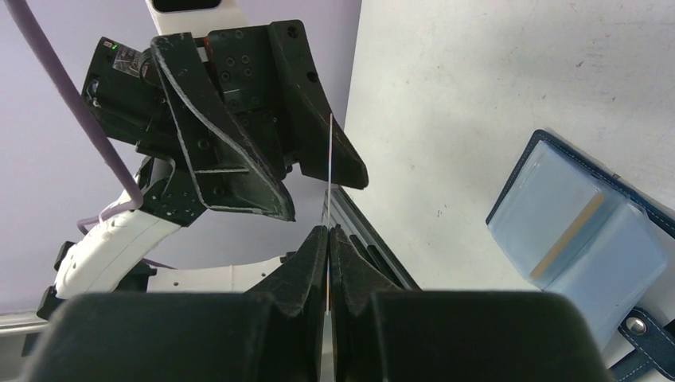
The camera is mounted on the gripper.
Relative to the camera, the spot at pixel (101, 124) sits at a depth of 27 cm.
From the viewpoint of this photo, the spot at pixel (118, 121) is 27 cm away.
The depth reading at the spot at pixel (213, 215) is 77 cm.
